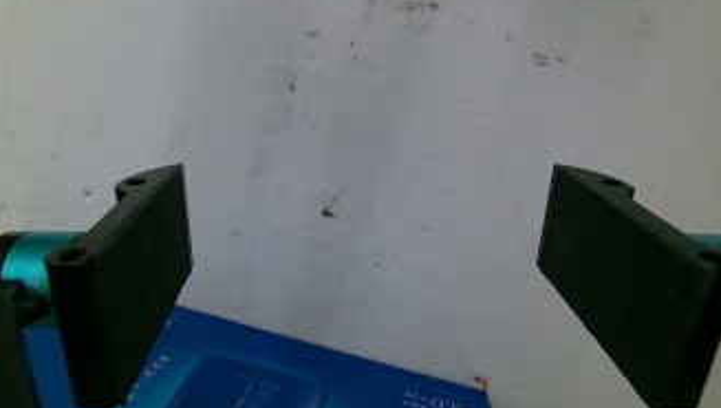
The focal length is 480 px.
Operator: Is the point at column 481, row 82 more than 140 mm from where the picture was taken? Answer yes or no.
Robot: yes
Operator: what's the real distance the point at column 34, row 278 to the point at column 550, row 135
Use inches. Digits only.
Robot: 10.0
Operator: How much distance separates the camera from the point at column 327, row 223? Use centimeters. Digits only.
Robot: 28.3
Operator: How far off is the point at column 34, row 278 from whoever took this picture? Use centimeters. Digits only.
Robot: 7.2
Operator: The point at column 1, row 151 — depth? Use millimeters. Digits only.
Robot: 290
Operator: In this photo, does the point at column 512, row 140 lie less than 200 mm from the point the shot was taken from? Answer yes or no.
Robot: no
